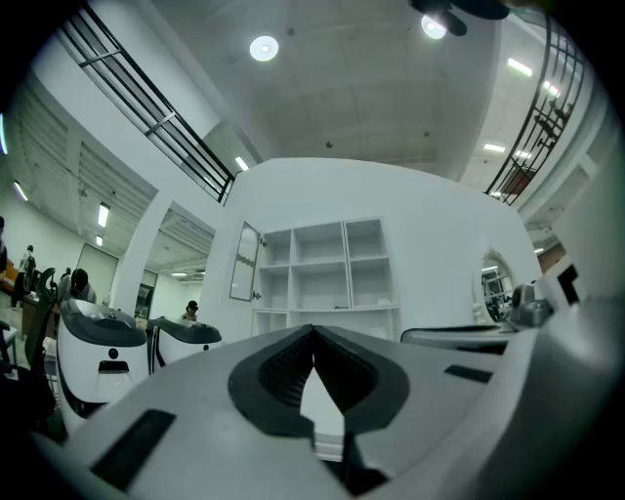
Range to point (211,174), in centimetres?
212.3 cm
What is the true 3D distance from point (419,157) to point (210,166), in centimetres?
565.7 cm
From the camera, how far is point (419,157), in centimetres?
359.5 cm
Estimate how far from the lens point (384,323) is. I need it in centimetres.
90.7 cm
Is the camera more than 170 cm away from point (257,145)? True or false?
True
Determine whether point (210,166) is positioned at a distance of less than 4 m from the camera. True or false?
True
